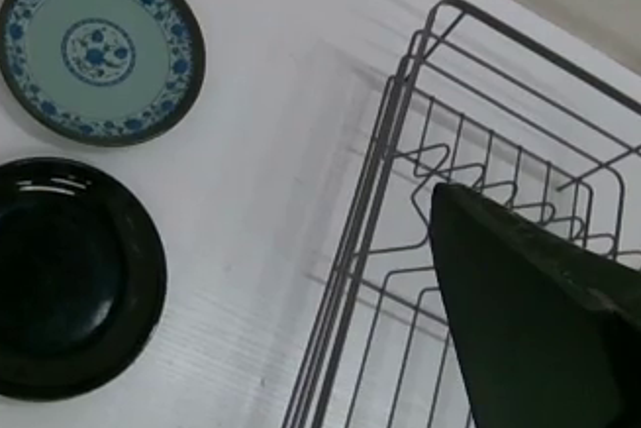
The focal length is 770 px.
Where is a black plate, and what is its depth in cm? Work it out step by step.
Position in the image: (67, 287)
Edges: (48, 399), (77, 163)
Apparent size = sqrt((77 - 48)^2 + (399 - 163)^2) = 238 px
Actual size: about 14.6 cm
Distance from the camera = focal length * actual size / apparent size = 770 * 14.6 / 238 = 47.2 cm
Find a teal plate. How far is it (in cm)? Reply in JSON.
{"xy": [97, 38], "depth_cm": 55.5}
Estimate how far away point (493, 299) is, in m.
0.113
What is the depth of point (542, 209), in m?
0.634
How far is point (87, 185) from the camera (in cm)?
50.5
